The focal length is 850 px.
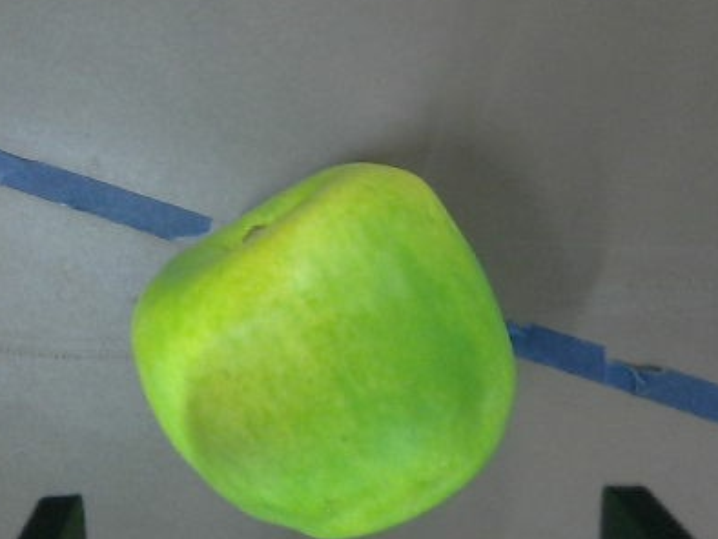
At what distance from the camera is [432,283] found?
16.9cm

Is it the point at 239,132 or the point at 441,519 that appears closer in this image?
the point at 239,132

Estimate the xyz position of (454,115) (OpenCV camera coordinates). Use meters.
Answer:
(0.024, -0.039, 0.217)

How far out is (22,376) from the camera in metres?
0.243

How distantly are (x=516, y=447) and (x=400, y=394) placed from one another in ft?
0.280

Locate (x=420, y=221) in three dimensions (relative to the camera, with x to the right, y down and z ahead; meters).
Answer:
(0.012, -0.010, 0.173)

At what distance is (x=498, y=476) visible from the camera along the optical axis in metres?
0.241

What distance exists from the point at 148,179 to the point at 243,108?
0.108 ft

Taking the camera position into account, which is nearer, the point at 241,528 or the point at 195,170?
the point at 195,170

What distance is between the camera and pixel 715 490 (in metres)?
0.238

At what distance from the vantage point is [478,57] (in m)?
0.213

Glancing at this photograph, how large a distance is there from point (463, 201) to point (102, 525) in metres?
0.143

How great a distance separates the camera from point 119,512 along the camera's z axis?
0.826 feet

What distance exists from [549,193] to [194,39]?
3.94 inches

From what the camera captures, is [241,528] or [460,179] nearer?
[460,179]

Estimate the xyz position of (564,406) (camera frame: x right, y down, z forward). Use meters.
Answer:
(0.054, 0.036, 0.235)

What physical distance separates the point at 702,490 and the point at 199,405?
14.4 cm

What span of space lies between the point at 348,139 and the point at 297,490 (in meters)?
0.093

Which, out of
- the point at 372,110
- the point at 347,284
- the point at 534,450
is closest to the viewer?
the point at 347,284

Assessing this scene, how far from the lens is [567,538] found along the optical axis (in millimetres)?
244

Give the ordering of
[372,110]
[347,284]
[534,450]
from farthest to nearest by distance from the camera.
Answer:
[534,450], [372,110], [347,284]

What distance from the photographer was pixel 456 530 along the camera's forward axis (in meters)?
0.246

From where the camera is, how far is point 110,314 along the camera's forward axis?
0.236 meters
